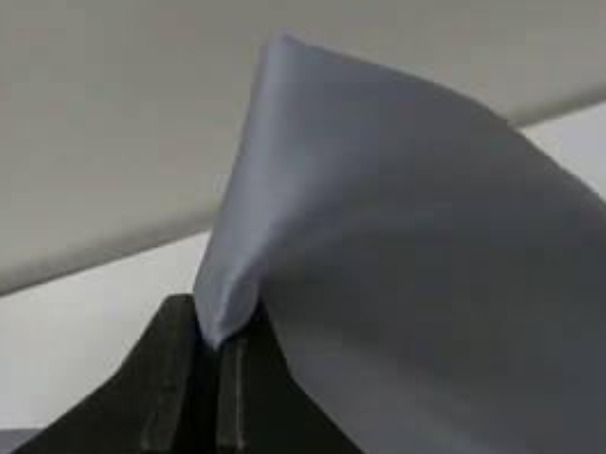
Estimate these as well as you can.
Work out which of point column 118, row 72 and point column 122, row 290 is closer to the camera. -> point column 118, row 72
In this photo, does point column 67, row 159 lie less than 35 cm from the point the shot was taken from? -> No
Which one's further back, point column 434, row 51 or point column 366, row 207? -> point column 434, row 51
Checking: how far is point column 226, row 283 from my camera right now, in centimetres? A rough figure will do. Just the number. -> 12
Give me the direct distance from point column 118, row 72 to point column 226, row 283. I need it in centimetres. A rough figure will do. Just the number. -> 45
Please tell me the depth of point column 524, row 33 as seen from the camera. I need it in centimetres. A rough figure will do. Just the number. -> 51
